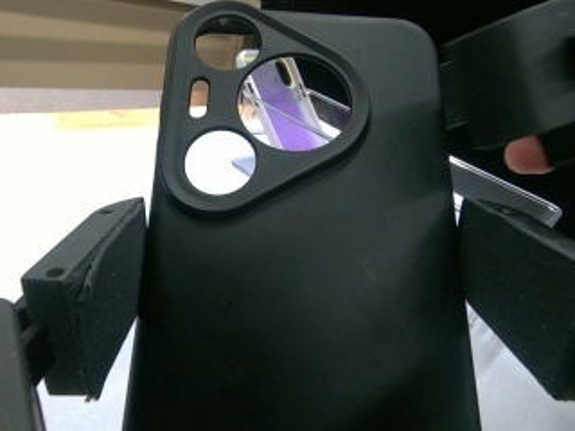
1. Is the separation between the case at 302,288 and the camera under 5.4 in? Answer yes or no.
Yes.
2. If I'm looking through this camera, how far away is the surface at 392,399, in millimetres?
82 mm.
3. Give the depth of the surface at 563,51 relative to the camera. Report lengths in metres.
0.077 m.
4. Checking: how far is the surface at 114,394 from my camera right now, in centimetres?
16.4 cm.
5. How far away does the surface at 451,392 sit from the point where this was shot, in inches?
3.3 in.
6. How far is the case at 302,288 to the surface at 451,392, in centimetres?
3.8 cm.
